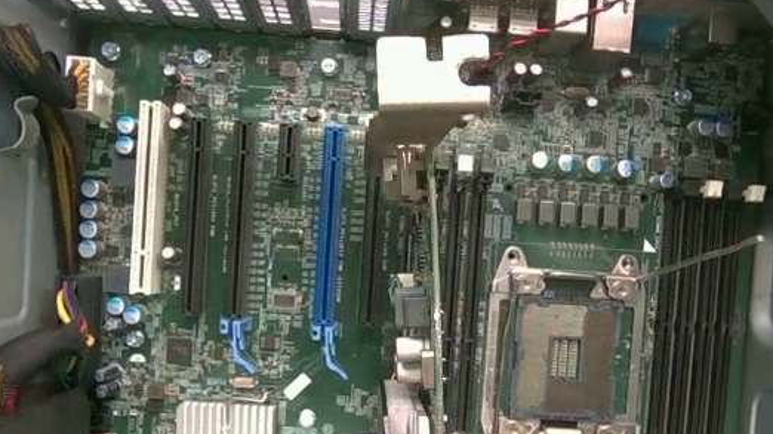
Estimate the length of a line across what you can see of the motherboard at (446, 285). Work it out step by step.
Real span ≈ 30.6 cm
Edges: (104, 285), (746, 286)
Span in pixels = √((746 - 104)² + (286 - 285)²) = 642 px
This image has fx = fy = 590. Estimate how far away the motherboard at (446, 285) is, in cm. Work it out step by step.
Depth = focal length · real span / span in pixels = 590 · 30.6 / 642 = 28.1 cm
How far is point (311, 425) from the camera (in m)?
0.274
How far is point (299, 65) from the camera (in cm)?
27.1
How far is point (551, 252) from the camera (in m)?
0.278
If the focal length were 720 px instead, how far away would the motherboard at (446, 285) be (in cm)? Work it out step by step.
Depth = focal length · real span / span in pixels = 720 · 30.6 / 642 = 34.3 cm
